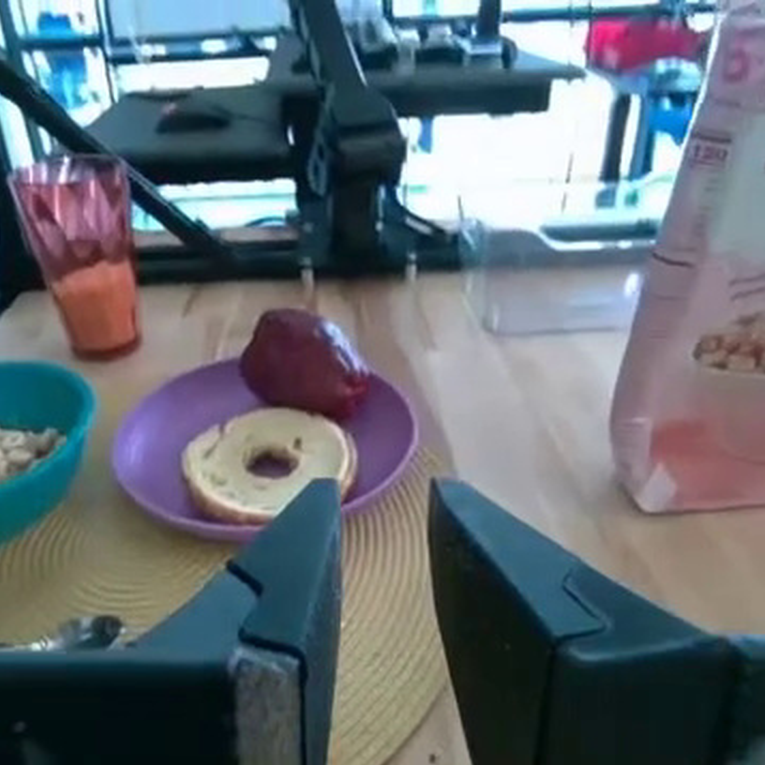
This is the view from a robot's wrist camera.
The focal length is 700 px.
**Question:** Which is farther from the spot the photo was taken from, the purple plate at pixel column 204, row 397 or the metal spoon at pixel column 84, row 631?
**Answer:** the purple plate

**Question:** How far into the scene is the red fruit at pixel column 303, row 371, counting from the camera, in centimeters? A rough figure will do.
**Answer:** 45 cm

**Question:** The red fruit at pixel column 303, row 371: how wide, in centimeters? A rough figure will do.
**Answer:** 8 cm

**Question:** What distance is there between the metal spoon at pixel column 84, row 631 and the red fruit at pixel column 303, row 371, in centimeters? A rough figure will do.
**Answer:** 20 cm

